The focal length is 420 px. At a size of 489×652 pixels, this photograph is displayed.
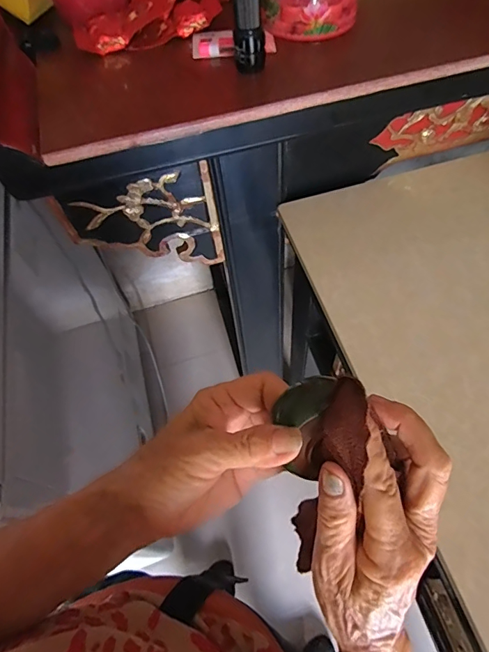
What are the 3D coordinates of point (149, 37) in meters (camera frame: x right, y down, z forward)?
(-0.107, -0.325, 0.461)

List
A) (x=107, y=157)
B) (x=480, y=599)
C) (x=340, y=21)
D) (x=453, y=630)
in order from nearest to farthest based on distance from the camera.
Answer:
(x=480, y=599), (x=107, y=157), (x=340, y=21), (x=453, y=630)

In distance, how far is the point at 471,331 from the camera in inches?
17.15

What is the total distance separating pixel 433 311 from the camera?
0.449m

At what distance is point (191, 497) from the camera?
0.243m

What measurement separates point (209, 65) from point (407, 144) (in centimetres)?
27.8

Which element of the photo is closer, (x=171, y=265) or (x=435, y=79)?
(x=435, y=79)

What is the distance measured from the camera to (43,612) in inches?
10.85

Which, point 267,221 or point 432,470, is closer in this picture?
point 432,470

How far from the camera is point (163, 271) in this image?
141.0 centimetres

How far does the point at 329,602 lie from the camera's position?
0.233 meters

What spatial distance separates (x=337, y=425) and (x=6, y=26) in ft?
1.785

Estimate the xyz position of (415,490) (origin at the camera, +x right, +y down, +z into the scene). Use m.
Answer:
(0.089, 0.085, 0.222)

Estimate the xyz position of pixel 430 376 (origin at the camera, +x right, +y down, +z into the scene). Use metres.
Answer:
(0.185, 0.049, 0.416)

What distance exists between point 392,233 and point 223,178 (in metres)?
0.214

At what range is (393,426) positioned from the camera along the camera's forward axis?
8.99 inches

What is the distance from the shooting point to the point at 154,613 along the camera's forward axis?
1.108 feet

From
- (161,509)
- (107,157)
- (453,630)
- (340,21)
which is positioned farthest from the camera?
(453,630)

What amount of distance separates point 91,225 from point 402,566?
0.465 m

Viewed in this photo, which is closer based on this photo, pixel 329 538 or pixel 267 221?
pixel 329 538

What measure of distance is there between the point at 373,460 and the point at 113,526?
15.4cm

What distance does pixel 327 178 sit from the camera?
55.3 cm

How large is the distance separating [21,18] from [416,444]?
580 mm
